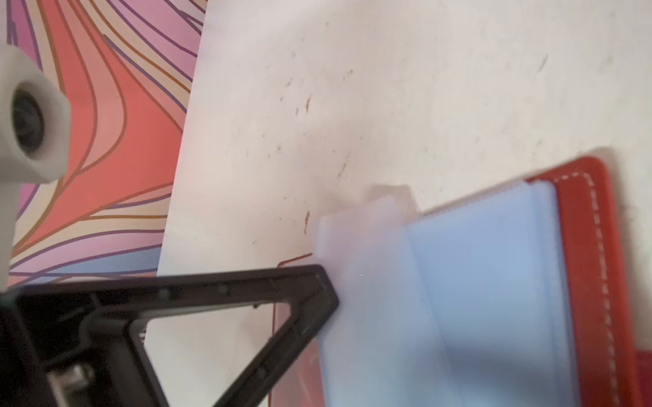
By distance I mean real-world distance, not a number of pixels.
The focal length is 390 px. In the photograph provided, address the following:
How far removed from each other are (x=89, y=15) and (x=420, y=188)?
0.497m

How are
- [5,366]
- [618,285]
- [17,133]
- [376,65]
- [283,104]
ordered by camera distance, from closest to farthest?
1. [618,285]
2. [5,366]
3. [17,133]
4. [376,65]
5. [283,104]

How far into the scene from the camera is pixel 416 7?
0.156 meters

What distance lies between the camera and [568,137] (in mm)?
91

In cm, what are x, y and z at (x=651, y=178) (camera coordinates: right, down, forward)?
(7.0, -0.5, 7.3)

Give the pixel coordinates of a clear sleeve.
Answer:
[388, 343]

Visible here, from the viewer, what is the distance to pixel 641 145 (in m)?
0.076

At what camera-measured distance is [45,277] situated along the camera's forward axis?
48.4 centimetres

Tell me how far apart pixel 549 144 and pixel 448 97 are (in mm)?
44

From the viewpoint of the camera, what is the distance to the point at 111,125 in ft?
1.663

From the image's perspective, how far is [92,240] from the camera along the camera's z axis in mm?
502

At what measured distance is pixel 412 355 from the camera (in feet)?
0.365

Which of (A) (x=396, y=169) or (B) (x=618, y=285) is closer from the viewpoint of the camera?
(B) (x=618, y=285)

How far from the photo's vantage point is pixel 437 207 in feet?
0.410

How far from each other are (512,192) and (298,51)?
0.184 metres

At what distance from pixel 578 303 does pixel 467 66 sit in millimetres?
80

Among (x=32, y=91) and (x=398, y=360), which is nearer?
(x=398, y=360)

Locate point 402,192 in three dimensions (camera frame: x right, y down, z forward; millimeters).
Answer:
(29, -3, 141)
